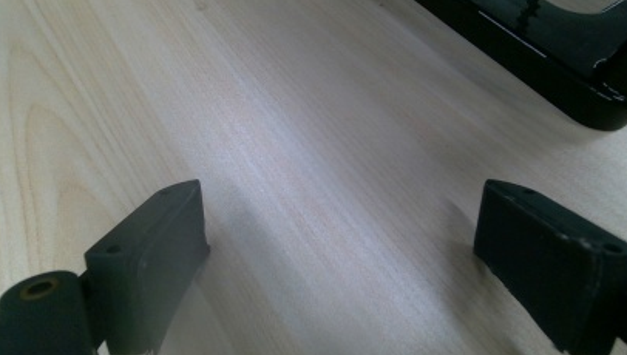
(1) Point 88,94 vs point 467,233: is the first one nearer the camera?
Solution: No.
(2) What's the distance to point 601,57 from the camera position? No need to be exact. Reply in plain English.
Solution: I'd estimate 12 cm.
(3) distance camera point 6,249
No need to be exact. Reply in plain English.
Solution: I'd say 10 cm.
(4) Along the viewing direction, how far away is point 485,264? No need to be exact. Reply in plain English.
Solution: The depth is 10 cm.
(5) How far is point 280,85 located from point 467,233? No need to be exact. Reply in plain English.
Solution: The distance is about 9 cm.
